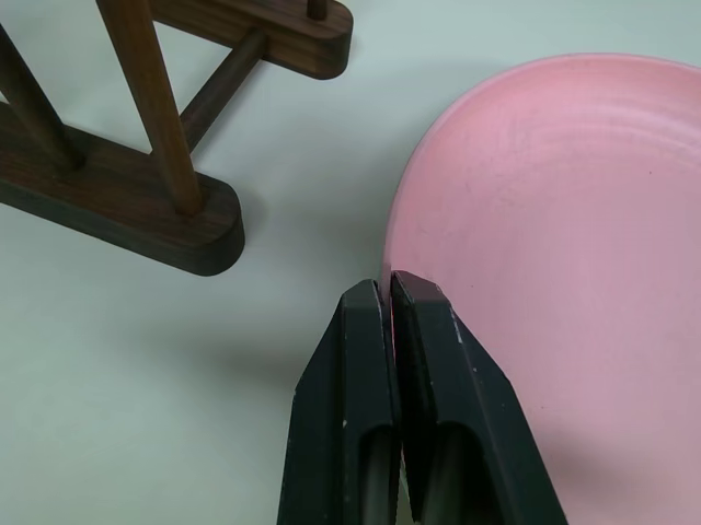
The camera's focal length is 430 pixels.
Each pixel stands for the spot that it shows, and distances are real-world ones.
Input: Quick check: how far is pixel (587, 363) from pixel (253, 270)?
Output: 10.5cm
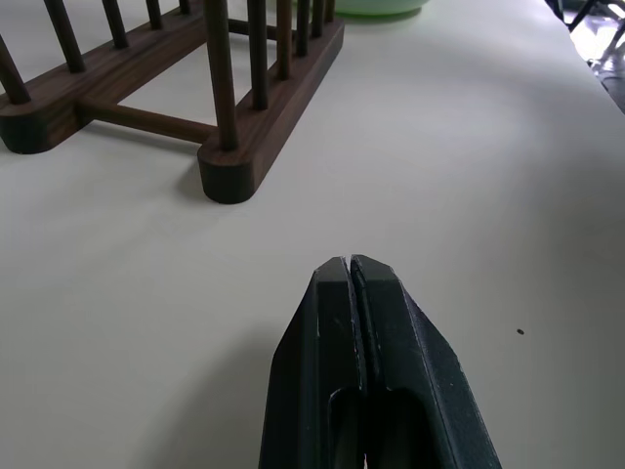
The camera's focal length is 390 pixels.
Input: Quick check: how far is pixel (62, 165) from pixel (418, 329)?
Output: 18.5cm
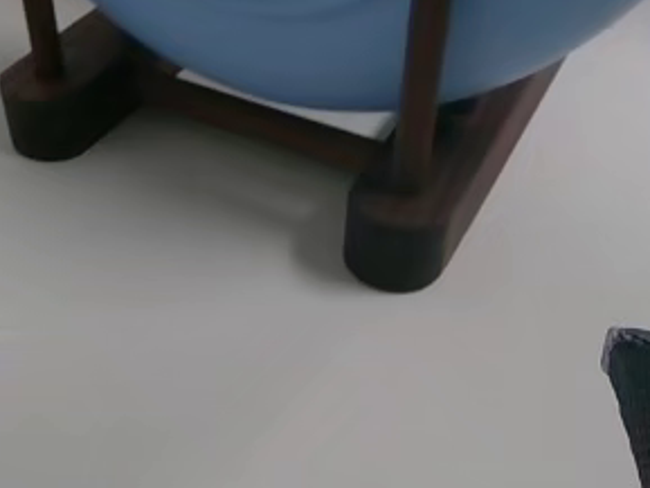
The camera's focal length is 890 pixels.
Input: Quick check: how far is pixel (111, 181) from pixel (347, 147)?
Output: 6.4cm
